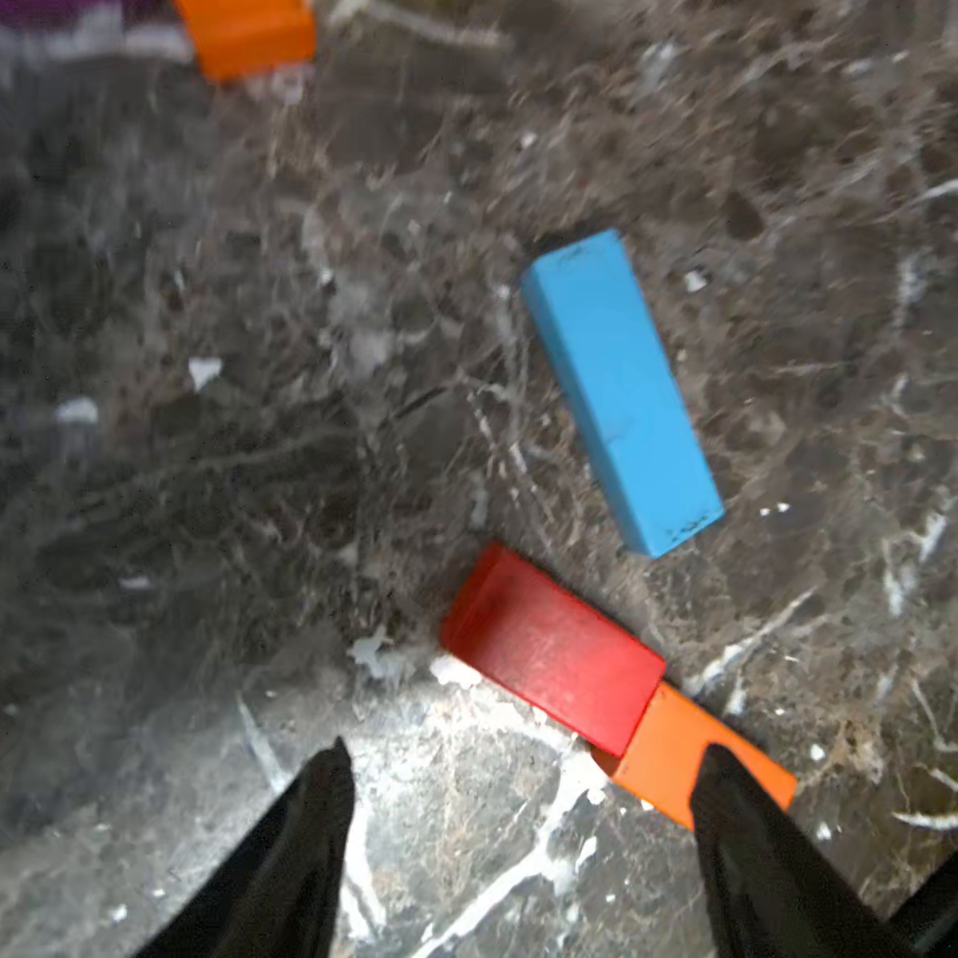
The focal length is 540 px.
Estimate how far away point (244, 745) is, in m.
0.136
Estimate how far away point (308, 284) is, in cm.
14.3
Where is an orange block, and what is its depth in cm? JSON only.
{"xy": [247, 34], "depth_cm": 12.7}
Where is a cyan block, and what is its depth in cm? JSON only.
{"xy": [587, 304], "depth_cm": 15.1}
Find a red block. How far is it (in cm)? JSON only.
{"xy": [518, 627], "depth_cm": 14.4}
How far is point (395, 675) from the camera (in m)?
0.148
